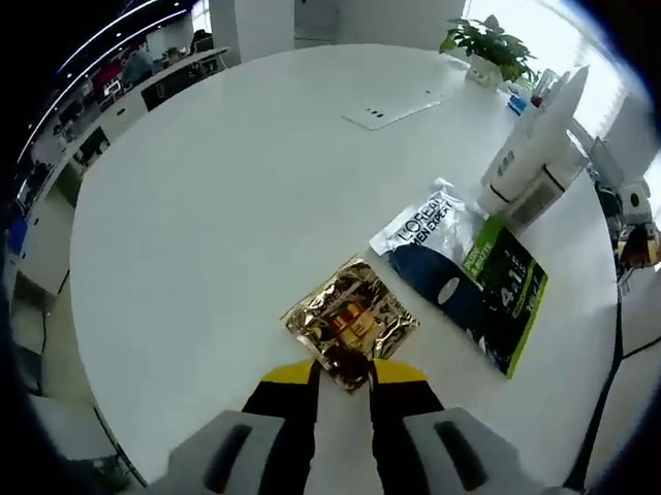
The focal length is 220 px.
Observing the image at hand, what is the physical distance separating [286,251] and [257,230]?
31 mm

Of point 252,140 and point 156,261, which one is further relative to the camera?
point 252,140

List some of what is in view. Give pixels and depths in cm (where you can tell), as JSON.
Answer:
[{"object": "gold foil sachet", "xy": [351, 322], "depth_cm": 13.2}, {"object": "round white table", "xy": [207, 206], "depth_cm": 16.7}, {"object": "potted plant", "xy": [491, 46]}]

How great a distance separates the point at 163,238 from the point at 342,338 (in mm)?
178

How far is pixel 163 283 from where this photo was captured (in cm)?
13.5

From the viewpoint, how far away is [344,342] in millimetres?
126

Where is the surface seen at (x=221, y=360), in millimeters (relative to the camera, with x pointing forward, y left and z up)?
(117, 78, -65)

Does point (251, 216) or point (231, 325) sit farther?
point (251, 216)

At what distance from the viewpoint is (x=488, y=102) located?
376 millimetres

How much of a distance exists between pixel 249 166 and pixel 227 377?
186 mm

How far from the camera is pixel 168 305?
0.420 ft

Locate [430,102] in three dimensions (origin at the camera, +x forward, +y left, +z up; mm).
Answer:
(289, -161, 285)

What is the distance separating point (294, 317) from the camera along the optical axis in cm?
13.2

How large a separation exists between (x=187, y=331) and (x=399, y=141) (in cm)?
27.4

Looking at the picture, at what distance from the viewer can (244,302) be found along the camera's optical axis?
0.442ft

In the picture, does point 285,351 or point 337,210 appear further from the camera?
point 337,210

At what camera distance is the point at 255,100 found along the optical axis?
0.261m

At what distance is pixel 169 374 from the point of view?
107 millimetres
